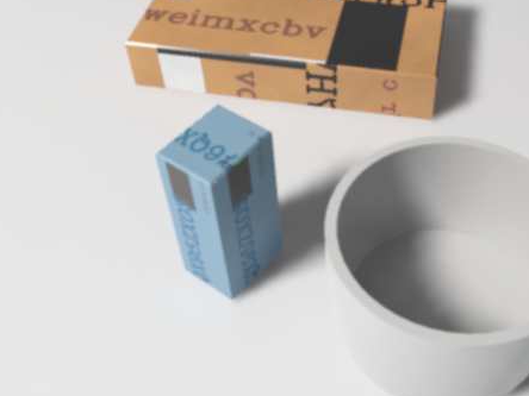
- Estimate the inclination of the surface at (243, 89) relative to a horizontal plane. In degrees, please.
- 90 deg.
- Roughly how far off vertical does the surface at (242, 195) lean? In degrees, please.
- 0 deg.
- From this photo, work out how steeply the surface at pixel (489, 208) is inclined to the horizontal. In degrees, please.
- 84 deg.
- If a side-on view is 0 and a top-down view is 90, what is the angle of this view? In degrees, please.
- 49 deg.
